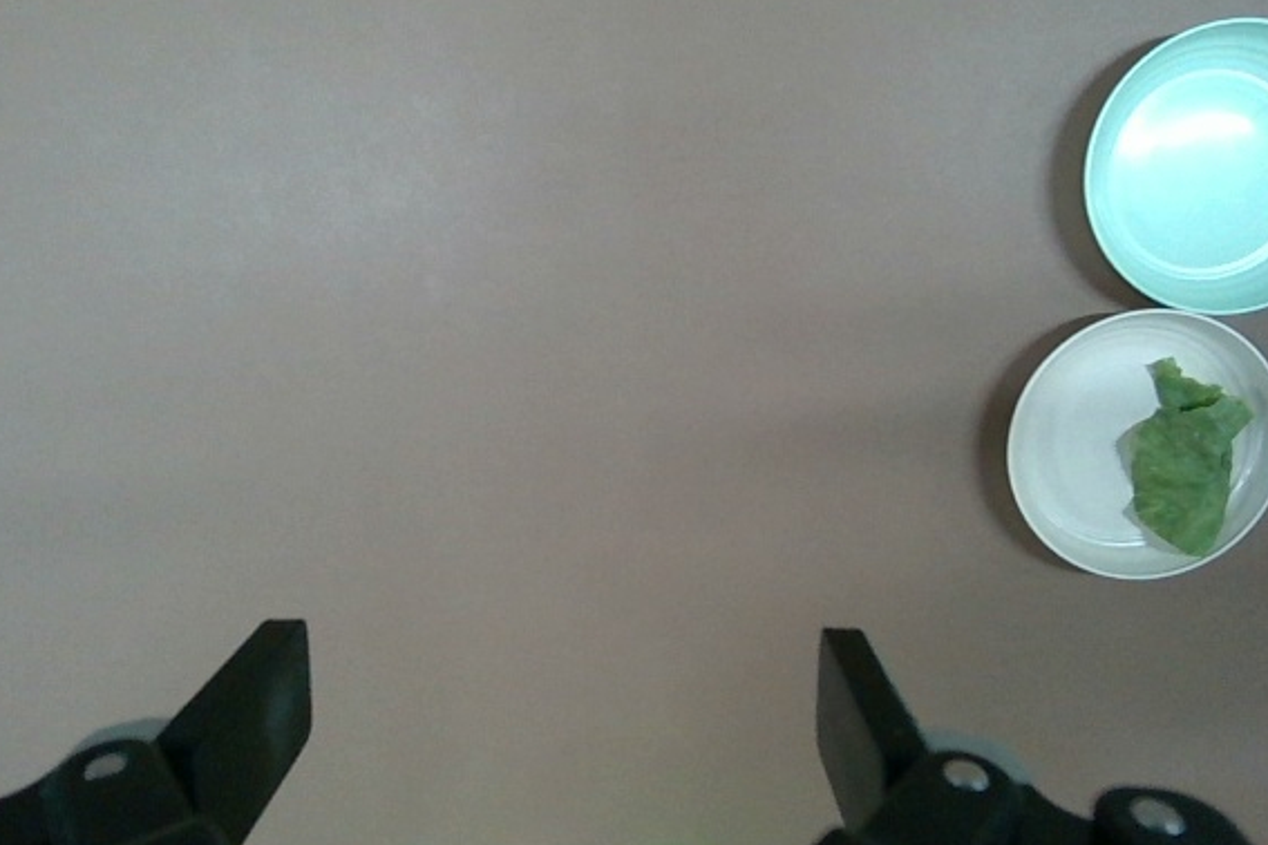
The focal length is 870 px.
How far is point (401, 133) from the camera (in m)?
0.615
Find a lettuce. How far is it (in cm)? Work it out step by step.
Pixel: (1186, 459)
Edges: (1156, 534), (1207, 386)
Size in the image = √((1207 - 1156)² + (534 - 386)²) = 157 px
Physical size ≈ 11.3 cm
Distance = focal length · physical size / size in the image = 870 · 11.3 / 157 = 62.6 cm
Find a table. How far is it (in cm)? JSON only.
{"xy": [562, 689], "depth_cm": 67.0}
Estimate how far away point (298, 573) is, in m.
0.662
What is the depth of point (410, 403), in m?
0.642
